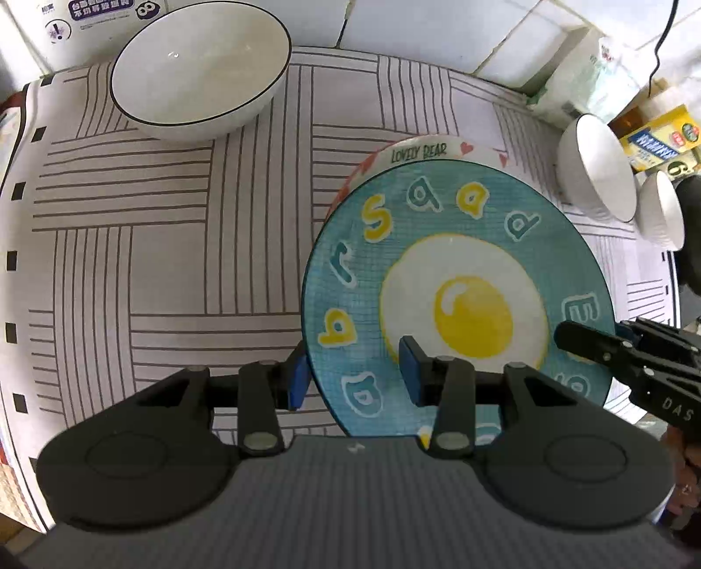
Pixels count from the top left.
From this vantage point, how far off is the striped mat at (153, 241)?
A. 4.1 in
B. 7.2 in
B

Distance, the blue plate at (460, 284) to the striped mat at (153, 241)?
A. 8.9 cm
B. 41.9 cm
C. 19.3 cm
C

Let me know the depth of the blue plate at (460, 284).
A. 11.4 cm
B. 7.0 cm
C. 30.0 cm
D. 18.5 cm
D

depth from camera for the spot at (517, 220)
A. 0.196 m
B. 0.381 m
A

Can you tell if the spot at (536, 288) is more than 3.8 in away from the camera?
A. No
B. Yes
B

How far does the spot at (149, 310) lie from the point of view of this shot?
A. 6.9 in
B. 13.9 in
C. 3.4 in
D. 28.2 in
A

